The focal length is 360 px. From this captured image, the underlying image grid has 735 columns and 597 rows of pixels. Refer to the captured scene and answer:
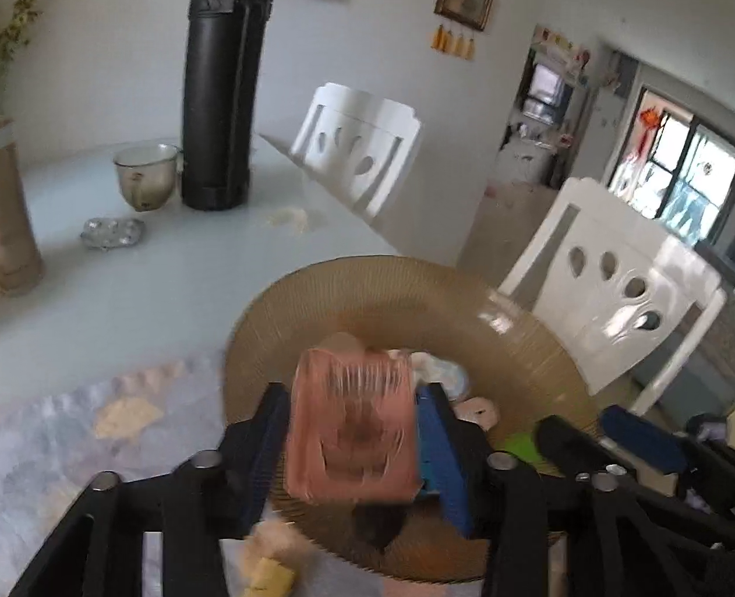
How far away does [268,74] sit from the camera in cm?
76.8

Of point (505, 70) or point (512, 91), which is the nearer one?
point (505, 70)

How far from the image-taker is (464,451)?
0.280ft

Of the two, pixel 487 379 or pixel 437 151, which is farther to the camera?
pixel 437 151

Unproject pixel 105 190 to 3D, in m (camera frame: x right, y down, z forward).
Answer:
(-0.444, -0.185, 0.470)

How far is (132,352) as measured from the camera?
25.9 cm

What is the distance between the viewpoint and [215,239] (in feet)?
1.380

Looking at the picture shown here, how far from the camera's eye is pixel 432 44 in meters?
0.947

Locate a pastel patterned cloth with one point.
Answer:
[36, 453]

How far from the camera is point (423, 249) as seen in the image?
1.632 metres

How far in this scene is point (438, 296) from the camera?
1.067ft

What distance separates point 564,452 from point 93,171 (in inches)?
31.52

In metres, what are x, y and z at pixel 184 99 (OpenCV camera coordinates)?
(-0.240, -0.267, 0.379)

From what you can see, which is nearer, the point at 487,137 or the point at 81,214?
the point at 81,214

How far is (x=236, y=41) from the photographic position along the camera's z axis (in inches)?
12.72

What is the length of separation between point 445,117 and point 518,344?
114.2cm

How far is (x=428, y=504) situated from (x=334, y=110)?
77.9 cm

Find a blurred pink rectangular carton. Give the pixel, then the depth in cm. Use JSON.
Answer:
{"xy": [353, 430], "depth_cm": 11.1}

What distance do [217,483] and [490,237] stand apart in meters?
2.895
